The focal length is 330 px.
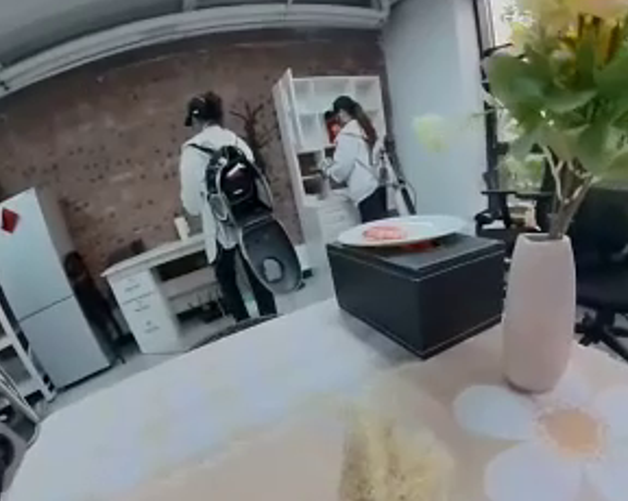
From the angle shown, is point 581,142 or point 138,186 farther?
point 138,186

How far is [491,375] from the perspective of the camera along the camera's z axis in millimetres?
245

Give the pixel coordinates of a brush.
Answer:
[395, 462]

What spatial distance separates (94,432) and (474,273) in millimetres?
446

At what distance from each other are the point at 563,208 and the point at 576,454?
168 mm

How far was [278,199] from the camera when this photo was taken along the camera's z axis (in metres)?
3.221

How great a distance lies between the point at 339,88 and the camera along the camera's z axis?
10.464ft

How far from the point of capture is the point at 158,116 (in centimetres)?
288.4

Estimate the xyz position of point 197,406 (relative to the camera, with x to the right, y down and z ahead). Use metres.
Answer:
(-0.127, 0.152, 0.316)

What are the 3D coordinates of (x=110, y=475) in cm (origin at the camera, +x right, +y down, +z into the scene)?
(-19.8, 18.4, 24.0)

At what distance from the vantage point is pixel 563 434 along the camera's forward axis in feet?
0.523

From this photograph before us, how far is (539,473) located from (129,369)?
111.69 inches

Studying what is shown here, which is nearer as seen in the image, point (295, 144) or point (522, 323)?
point (522, 323)

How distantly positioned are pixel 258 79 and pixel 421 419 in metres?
3.356

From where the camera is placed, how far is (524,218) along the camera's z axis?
2.295 metres

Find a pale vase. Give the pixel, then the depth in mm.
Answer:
[537,308], 198 mm

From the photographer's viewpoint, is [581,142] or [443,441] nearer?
[581,142]

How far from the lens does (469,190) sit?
2791 mm

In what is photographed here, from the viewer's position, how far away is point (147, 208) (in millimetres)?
2935
